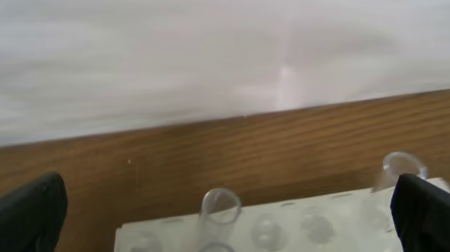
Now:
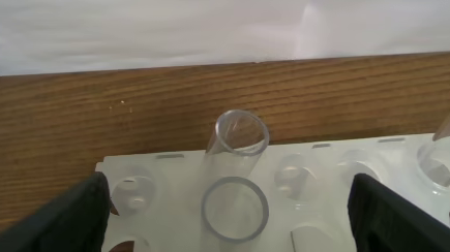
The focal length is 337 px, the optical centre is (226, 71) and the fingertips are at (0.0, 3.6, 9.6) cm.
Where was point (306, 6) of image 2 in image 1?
[282, 68]
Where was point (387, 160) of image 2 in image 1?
[339, 213]
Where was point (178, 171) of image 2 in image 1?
[179, 232]
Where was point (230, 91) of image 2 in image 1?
[222, 145]
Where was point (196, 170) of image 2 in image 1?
[192, 231]
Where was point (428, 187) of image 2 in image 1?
[372, 232]
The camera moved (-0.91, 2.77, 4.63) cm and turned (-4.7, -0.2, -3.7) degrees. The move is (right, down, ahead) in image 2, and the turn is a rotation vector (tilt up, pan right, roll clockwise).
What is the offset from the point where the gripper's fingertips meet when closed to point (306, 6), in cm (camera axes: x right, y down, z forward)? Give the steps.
Match in image 1: (282, 68)
Lens distortion: small
Without the rotation = (282, 68) rotated by (4.7, 0.2, 3.7) degrees = (284, 44)
Parallax in y = 44 − 6 = 38 px
Pixels from centre = 44 − 71 = -27 px
Depth = (focal length × move down − pixels from centre × move ahead) / parallax = (337 × 2.77 − (-27) × 4.63) / 38 = (933.49 − (-125.01)) / 38 = 1058.5 / 38 = 27.9 cm
Right of the camera = (x − centre x) × depth / focal length = (306 − 226) × 27.9 / 337 = 6.6 cm
Down from the camera = (y − centre y) × depth / focal length = (6 − 71) × 27.9 / 337 = -5.4 cm
Offset = (right, down, depth) − fingertips = (6.6, -5.4, 27.9) − (0.0, 3.6, 9.6) = (6.6, -9.0, 18.3) cm
Would closing now pinch that exact spot? no
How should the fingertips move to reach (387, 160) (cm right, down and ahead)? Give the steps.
Match in image 1: (339, 213)
Lens distortion: small
Without the rotation = (339, 213) rotated by (4.7, 0.2, 3.7) degrees = (329, 188)
Parallax in x = 329 − 387 = -58 px
Pixels from centre = 329 − 226 = 103 px
Depth = (focal length × move right − pixels from centre × move ahead) / parallax = (337 × (-0.91) − 103 × 4.63) / (-58) = (-306.67 − 476.89) / (-58) = -783.56 / (-58) = 13.5 cm
Right of the camera = (x − centre x) × depth / focal length = (387 − 226) × 13.5 / 337 = 6.4 cm
Down from the camera = (y − centre y) × depth / focal length = (160 − 71) × 13.5 / 337 = 3.6 cm
Offset = (right, down, depth) − fingertips = (6.4, 3.6, 13.5) − (0.0, 3.6, 9.6) = (6.4, 0.0, 3.9) cm
Would closing now pinch that exact spot? no
